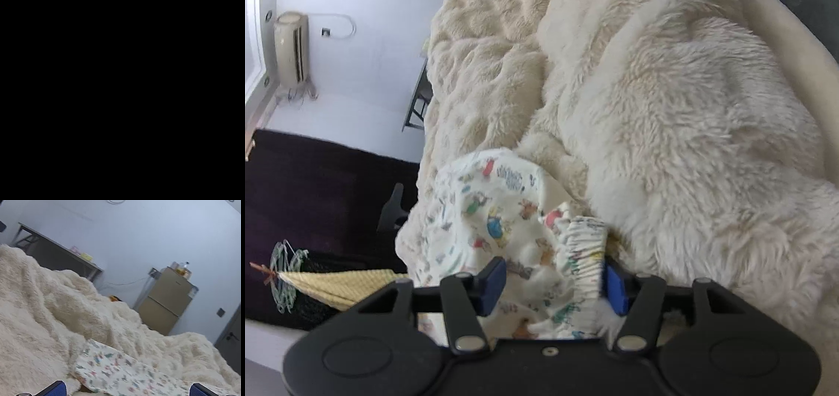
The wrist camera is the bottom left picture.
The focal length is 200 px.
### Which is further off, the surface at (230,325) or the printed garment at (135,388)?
surface at (230,325)

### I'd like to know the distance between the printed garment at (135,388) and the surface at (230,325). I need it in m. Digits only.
2.30

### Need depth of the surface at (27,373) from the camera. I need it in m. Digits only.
0.29

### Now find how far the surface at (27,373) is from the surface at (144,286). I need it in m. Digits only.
2.08

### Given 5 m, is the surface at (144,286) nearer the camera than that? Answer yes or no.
Yes.

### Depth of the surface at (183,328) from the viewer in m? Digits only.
2.34

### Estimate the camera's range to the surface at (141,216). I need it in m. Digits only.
2.30

